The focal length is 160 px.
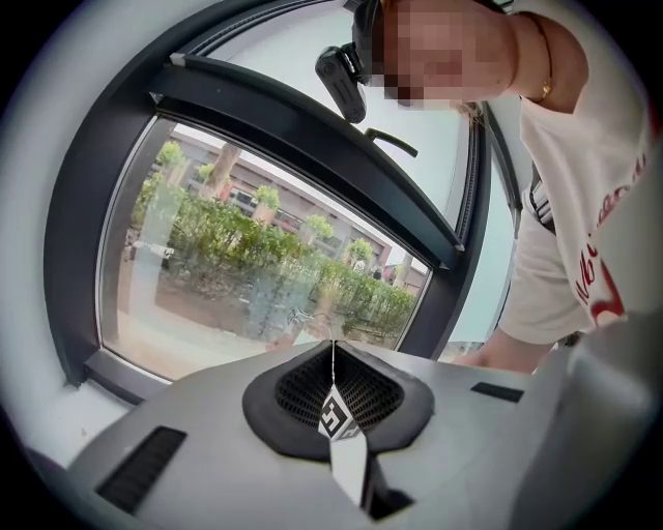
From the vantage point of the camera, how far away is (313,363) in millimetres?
81

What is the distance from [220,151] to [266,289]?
330mm

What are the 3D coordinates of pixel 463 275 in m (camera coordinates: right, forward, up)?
(0.429, 0.421, -0.045)

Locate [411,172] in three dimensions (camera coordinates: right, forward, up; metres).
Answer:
(0.228, 0.383, 0.258)

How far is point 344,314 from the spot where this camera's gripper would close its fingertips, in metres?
0.36

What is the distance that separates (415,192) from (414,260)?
25.1 cm

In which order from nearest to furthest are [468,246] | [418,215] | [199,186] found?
[199,186]
[418,215]
[468,246]

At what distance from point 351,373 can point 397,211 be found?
324 mm

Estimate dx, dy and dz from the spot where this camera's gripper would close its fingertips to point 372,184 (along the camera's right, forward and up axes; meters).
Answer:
(0.071, 0.172, 0.205)

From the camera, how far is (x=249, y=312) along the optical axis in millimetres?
364

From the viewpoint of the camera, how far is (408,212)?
0.33 meters

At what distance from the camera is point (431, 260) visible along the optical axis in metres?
0.47

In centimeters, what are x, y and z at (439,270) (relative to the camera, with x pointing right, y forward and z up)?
(38.4, 49.3, -3.0)

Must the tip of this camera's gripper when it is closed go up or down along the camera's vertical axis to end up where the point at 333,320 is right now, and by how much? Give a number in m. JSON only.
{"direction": "down", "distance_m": 0.118}

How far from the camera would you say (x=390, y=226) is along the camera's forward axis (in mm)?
374

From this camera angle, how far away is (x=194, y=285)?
0.30 m

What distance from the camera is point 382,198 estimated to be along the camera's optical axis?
0.30m

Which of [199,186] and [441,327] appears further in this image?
[441,327]

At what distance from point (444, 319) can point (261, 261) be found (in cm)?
56.5

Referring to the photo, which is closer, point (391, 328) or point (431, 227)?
point (431, 227)

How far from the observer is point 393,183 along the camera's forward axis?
29.6cm

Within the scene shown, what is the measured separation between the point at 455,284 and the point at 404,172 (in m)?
0.39

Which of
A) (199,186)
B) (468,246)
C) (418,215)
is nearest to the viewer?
(199,186)

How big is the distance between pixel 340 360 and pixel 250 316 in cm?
35.6

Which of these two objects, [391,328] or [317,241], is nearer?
[317,241]

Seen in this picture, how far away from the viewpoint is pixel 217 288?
323 mm

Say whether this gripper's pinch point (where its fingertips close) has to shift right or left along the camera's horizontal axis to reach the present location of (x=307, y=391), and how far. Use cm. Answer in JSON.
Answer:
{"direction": "left", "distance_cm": 2.2}
